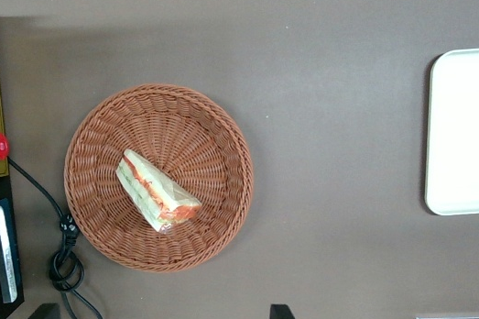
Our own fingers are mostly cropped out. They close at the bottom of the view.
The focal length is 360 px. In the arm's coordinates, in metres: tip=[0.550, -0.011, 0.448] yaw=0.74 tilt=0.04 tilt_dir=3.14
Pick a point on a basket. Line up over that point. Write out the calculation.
Basket: pixel (220, 127)
Where the gripper would land: (193, 191)
Error right in the image ≈ 0.042 m
Error up in the image ≈ 0.102 m
Image right, in the arm's axes = (cos(yaw), sin(yaw)) = (cos(0.74), sin(0.74)) = (0.738, 0.674)
Image up, in the arm's axes = (-sin(yaw), cos(yaw)) = (-0.674, 0.738)
Move = error right · image right + error up · image up = 0.042 · (0.738, 0.674) + 0.102 · (-0.674, 0.738) = (-0.038, 0.104) m
Target = tip + move = (0.550, -0.011) + (-0.038, 0.104) = (0.512, 0.093) m
Distance to move = √((-0.038)² + 0.104²) = 0.111 m
Lined up before moving (within 0.02 m)? 0.111 ≥ 0.02, so no
